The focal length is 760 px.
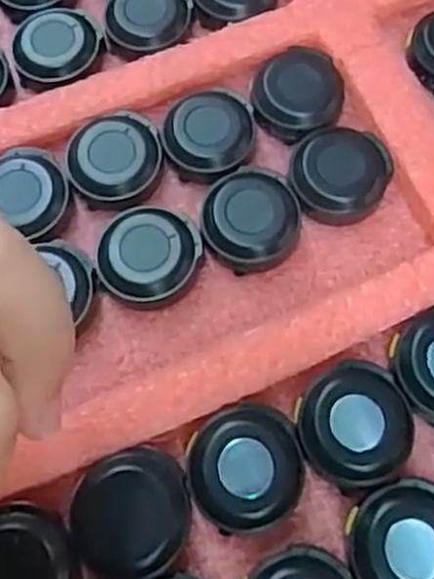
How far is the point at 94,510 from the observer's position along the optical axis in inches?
7.88

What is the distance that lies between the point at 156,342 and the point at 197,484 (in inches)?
1.62

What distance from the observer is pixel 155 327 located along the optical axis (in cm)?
22.4

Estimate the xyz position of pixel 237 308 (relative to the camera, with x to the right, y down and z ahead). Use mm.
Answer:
(6, 5, 225)

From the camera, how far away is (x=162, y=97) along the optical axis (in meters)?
0.241

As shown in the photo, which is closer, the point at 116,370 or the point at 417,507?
the point at 417,507

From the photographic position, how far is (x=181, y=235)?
0.223m

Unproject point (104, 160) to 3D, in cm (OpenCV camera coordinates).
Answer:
(-3.5, -4.0, 22.9)

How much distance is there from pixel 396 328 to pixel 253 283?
4.3 centimetres

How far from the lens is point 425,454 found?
21.1 cm

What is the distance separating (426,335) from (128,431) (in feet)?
0.273

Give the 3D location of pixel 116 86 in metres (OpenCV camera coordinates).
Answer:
(-0.032, -0.065, 0.235)

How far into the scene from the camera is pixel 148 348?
0.222 metres

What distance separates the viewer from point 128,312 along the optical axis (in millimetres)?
226

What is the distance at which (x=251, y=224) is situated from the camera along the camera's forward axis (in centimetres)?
22.0

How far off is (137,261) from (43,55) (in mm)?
80

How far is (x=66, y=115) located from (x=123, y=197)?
0.033m

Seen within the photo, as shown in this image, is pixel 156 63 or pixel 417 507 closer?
pixel 417 507

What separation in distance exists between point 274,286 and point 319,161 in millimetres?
40

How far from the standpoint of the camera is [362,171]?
222 mm
